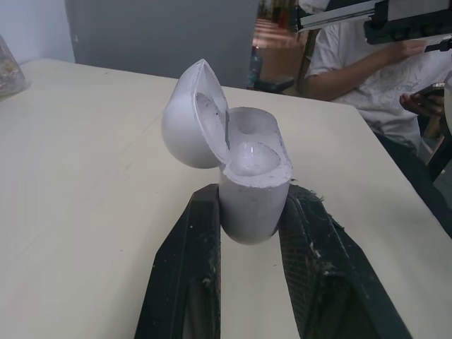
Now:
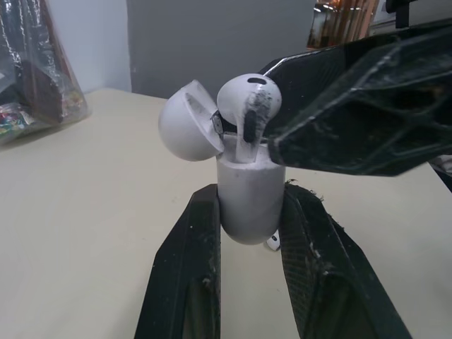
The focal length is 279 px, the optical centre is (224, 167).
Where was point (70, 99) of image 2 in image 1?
[3, 69]
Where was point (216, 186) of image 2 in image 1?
on the gripper
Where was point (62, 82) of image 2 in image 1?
out of view
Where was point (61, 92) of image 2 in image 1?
out of view
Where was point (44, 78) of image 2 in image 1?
out of view
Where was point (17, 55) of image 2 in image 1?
out of view
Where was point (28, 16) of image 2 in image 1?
out of view
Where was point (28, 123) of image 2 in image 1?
out of view
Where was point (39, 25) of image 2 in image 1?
out of view
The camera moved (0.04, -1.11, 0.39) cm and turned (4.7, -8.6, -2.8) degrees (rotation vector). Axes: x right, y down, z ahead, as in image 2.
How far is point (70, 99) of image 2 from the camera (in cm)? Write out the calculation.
In image 1: (3, 69)
Lens distortion: small
Without the rotation = (3, 69) rotated by (-4.7, 8.6, 2.8) degrees = (72, 94)
Disparity in y = 94 - 99 = -5 px, too small to triangulate
Depth ≈ 52.6 cm
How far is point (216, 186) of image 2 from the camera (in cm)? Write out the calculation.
In image 1: it moves with the camera, so can't triangulate
Depth ≈ 8.8 cm
